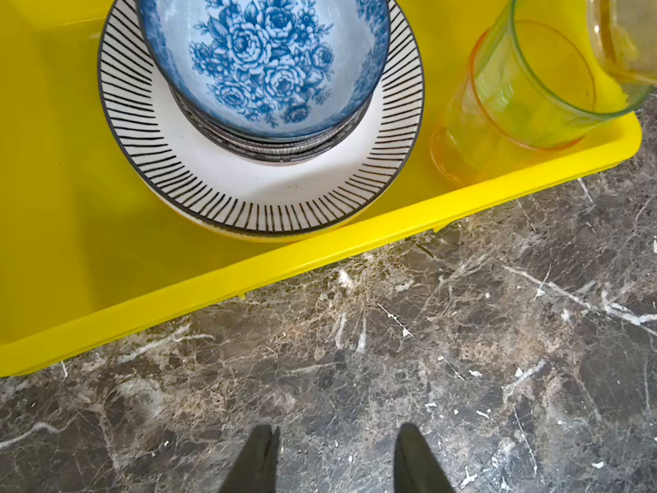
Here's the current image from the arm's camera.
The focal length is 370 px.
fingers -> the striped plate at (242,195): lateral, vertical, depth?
5.7 cm left, 0.4 cm up, 16.2 cm forward
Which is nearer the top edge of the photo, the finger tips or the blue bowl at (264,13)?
The blue bowl at (264,13)
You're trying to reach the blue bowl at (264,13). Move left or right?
Left
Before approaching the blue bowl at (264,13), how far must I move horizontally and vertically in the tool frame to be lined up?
3.9 cm left, 10.0 cm up
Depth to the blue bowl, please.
About 21.7 cm
